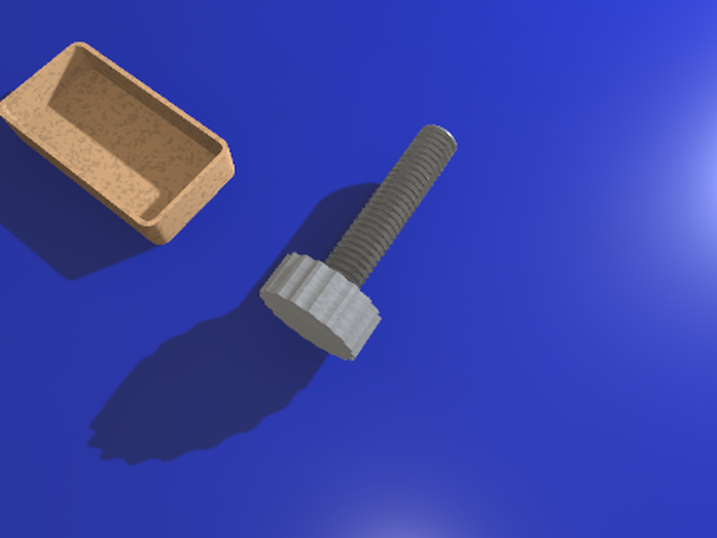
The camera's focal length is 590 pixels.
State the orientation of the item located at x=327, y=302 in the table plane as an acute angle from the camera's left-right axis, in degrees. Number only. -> 57
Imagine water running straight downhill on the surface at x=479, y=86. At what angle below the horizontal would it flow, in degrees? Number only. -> 0
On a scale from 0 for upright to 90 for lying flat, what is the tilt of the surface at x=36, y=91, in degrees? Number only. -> 1
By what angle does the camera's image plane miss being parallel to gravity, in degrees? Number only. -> 69
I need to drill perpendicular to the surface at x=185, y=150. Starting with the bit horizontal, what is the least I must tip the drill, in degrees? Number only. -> 90
